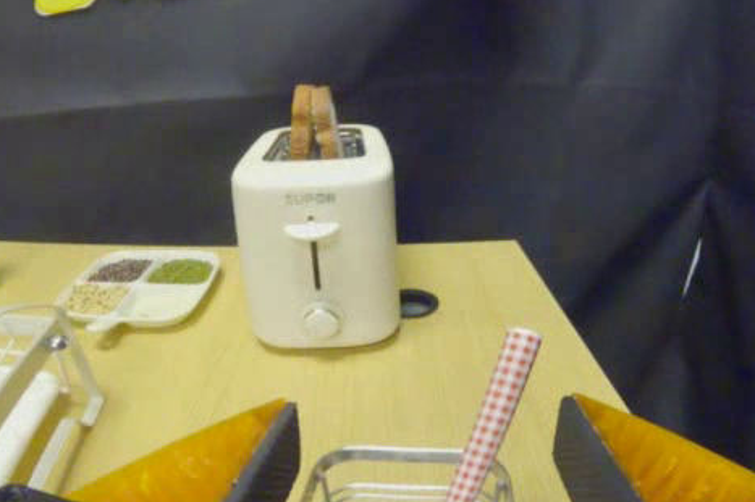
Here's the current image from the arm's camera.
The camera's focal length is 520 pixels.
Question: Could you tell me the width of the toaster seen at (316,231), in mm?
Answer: Approximately 129 millimeters

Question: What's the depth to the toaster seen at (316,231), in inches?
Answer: Approximately 15.3 inches

